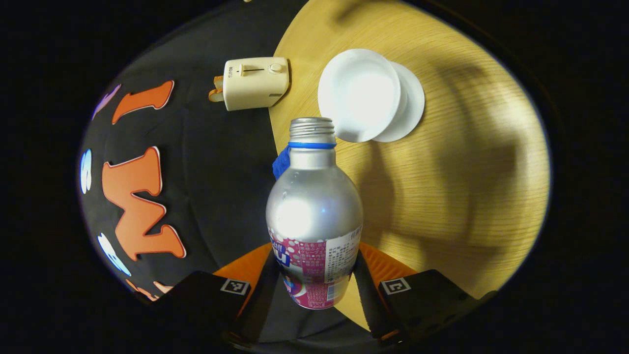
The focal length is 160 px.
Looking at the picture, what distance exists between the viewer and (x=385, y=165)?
6.18 inches

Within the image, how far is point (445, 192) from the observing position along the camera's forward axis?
0.102 metres

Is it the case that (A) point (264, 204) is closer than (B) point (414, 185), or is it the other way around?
(B) point (414, 185)

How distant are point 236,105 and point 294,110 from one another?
15.5 cm

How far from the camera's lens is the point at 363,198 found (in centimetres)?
20.0

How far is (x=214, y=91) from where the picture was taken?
268 mm

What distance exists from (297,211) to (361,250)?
77 mm

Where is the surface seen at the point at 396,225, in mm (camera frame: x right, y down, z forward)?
(95, 61, 158)

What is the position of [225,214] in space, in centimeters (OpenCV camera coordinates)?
(-21.7, 9.8, 33.2)

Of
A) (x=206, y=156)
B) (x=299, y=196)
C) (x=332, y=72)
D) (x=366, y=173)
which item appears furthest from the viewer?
(x=206, y=156)

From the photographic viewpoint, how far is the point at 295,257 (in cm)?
8.5

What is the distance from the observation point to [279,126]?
397 mm

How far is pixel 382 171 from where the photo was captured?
16.3 cm

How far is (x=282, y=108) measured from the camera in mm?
359

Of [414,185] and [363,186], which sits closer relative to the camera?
[414,185]

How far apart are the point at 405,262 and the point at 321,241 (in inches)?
6.09

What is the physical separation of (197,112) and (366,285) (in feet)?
1.770

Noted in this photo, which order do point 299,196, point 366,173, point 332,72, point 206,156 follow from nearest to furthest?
1. point 299,196
2. point 332,72
3. point 366,173
4. point 206,156

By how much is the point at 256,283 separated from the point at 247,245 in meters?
0.332

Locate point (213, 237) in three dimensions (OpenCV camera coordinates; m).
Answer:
(-0.245, 0.159, 0.301)

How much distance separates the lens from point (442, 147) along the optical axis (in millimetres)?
97

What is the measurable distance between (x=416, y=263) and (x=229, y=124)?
0.532 metres

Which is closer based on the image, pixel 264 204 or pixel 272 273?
pixel 272 273
